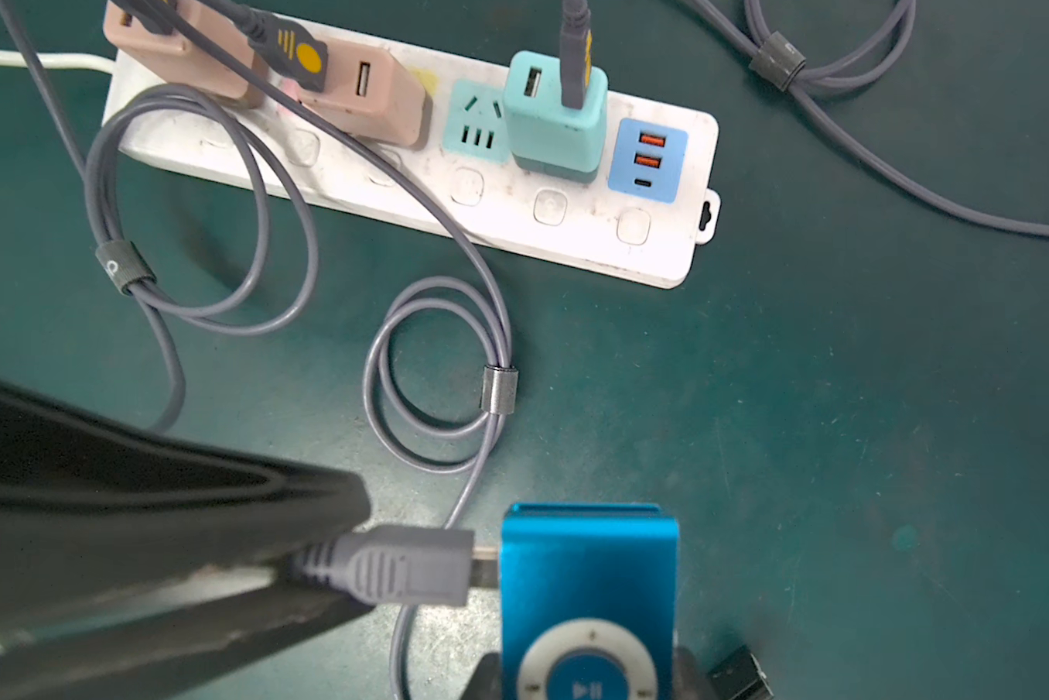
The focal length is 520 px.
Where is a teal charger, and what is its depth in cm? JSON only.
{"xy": [556, 138], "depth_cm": 22.1}
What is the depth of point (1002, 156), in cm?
28.2
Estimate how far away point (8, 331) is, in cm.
29.5
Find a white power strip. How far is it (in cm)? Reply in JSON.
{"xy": [582, 226], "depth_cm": 25.8}
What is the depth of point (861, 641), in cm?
27.8
